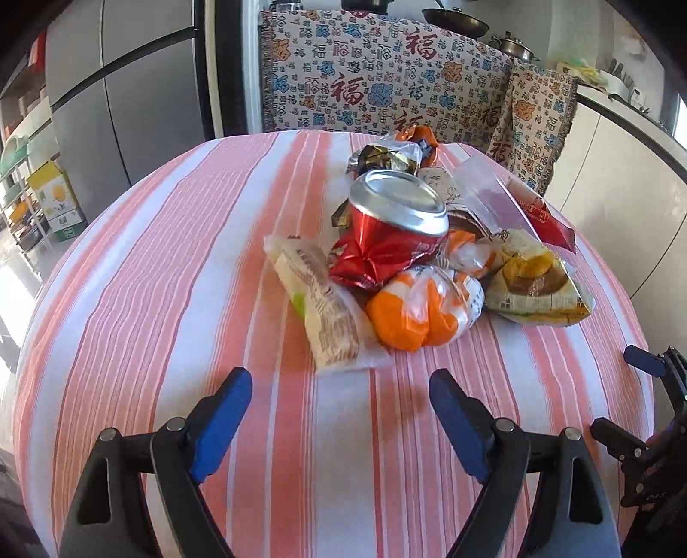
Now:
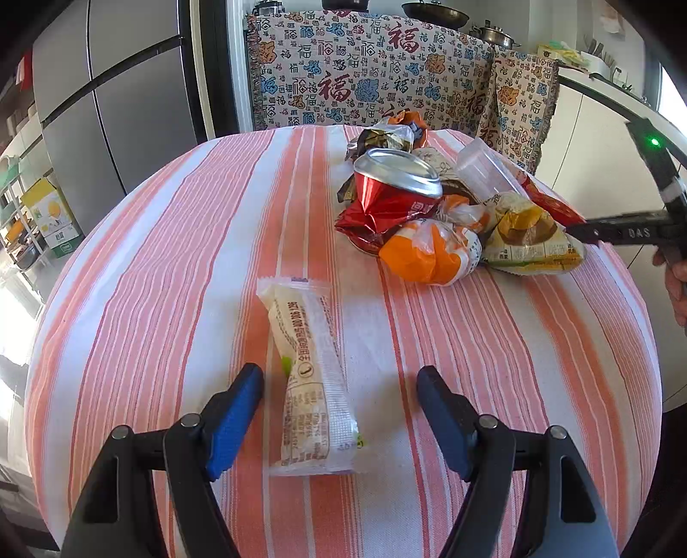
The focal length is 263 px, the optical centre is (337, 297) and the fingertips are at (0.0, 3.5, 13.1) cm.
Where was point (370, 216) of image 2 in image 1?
[367, 260]
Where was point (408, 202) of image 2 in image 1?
[408, 244]
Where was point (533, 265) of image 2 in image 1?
[537, 316]
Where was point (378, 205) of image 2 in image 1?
[375, 247]
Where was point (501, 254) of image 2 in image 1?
[503, 303]
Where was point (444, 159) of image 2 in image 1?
[452, 183]
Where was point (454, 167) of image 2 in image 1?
[463, 193]
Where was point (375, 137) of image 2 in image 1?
[378, 155]
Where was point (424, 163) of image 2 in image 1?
[430, 188]
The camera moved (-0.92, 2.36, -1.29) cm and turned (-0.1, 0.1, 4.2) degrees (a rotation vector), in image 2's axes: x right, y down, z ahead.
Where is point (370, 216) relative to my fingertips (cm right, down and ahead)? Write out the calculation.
Same point in image 1: (367, 260)
Lens distortion: small
With the camera's turn undone = (367, 260) rotated by (0.1, -0.1, -4.2) degrees = (364, 257)
Shift in y = 257 - 216 = 41 px
Pixels from centre = 257 - 297 = -40 px
Depth = (focal length * move down - pixels from centre * move ahead) / shift = (263 * 2.36 - (-40) * (-1.29)) / 41 = (620.68 - 51.6) / 41 = 569.08 / 41 = 13.9 cm
Right of the camera = (x - centre x) * depth / focal length = (370 - 337) * 13.9 / 263 = 1.7 cm
Down from the camera = (y - centre y) * depth / focal length = (216 - 297) * 13.9 / 263 = -4.3 cm
Offset = (right, down, depth) - fingertips = (1.7, -4.3, 13.9) - (0.0, 3.5, 13.1) = (1.7, -7.8, 0.8) cm
Between the fingers? no
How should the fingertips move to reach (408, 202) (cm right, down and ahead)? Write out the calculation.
Same point in image 1: (408, 244)
Lens distortion: too large to triangulate
Depth by eye ~ 14.2 cm
Right of the camera ~ 4.2 cm
Down from the camera ~ -5.5 cm
Offset = (right, down, depth) - fingertips = (4.2, -5.5, 14.2) - (0.0, 3.5, 13.1) = (4.2, -9.0, 1.1) cm
Between the fingers? no
